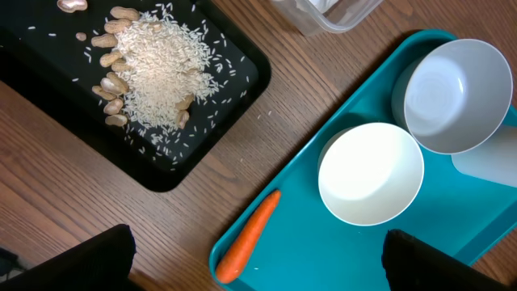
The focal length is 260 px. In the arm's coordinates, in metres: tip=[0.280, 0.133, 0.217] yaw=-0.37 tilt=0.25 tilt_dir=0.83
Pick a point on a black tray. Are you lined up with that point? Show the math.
Black tray: pixel (44, 60)
Going straight down, the gripper lands at: (241, 132)
Offset right in the picture ≈ -0.209 m
Offset up in the picture ≈ 0.080 m
Picture right, in the arm's axes = (cos(yaw), sin(yaw)) = (cos(-0.37), sin(-0.37)) = (0.932, -0.362)
Picture up, in the arm's axes = (-sin(yaw), cos(yaw)) = (0.362, 0.932)
Move = offset right × picture right + offset up × picture up = -0.209 × (0.932, -0.362) + 0.080 × (0.362, 0.932) = (-0.166, 0.150) m
New position = tip + move = (0.280, 0.133) + (-0.166, 0.150) = (0.114, 0.283) m
Length of the move = √((-0.166)² + 0.150²) = 0.224 m
Lined up (within 0.02 m)? 0.224 ≥ 0.02, so no
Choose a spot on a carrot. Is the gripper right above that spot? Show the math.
Carrot: pixel (230, 267)
Going straight down, the gripper lands at: (241, 132)
Offset right in the picture ≈ -0.014 m
Offset up in the picture ≈ -0.162 m
Picture right, in the arm's axes = (cos(yaw), sin(yaw)) = (cos(-0.37), sin(-0.37)) = (0.932, -0.362)
Picture up, in the arm's axes = (-sin(yaw), cos(yaw)) = (0.362, 0.932)
Move = offset right × picture right + offset up × picture up = -0.014 × (0.932, -0.362) + (-0.162) × (0.362, 0.932) = (-0.072, -0.146) m
New position = tip + move = (0.280, 0.133) + (-0.072, -0.146) = (0.208, -0.013) m
Length of the move = √((-0.072)² + (-0.146)²) = 0.163 m
Lined up (within 0.02 m)? 0.163 ≥ 0.02, so no
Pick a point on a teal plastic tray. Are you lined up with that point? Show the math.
Teal plastic tray: pixel (317, 254)
Going straight down, the gripper lands at: (241, 132)
Offset right in the picture ≈ 0.103 m
Offset up in the picture ≈ -0.169 m
Picture right, in the arm's axes = (cos(yaw), sin(yaw)) = (cos(-0.37), sin(-0.37)) = (0.932, -0.362)
Picture up, in the arm's axes = (-sin(yaw), cos(yaw)) = (0.362, 0.932)
Move = offset right × picture right + offset up × picture up = 0.103 × (0.932, -0.362) + (-0.169) × (0.362, 0.932) = (0.035, -0.195) m
New position = tip + move = (0.280, 0.133) + (0.035, -0.195) = (0.315, -0.062) m
Length of the move = √(0.035² + (-0.195)²) = 0.198 m
Lined up (within 0.02 m)? 0.198 ≥ 0.02, so no
